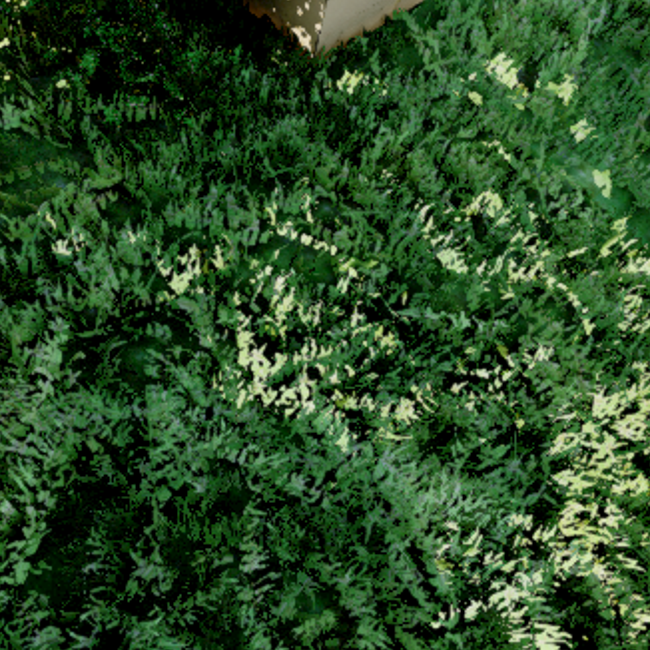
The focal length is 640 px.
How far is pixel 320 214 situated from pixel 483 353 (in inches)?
63.8

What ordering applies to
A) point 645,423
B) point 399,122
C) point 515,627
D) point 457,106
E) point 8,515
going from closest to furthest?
point 8,515
point 515,627
point 645,423
point 399,122
point 457,106

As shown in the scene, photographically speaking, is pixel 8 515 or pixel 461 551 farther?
pixel 461 551

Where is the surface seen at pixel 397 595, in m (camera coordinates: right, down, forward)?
(0.47, 1.60, 3.98)

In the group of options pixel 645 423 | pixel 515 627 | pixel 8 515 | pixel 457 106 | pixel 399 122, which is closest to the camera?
pixel 8 515

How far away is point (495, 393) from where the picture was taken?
14.2 feet

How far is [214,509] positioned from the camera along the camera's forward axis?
4.01m

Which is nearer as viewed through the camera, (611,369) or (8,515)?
(8,515)

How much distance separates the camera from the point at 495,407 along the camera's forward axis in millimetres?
4435

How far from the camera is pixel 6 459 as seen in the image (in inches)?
151

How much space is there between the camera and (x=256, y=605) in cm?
386

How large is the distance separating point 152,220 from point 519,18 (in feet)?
14.3

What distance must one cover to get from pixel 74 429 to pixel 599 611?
342 centimetres

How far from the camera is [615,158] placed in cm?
536

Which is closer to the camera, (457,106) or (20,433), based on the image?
(20,433)

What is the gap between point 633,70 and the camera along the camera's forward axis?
19.4 feet

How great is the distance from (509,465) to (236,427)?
1.79m

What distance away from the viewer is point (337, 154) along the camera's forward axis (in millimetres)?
4871

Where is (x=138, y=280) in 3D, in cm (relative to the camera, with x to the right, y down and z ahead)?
(-118, -32, 445)

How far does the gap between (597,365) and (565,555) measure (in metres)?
1.36

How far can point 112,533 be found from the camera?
3883mm

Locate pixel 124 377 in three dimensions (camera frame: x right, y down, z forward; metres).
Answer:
(-1.17, 0.29, 4.20)

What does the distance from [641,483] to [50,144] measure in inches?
187
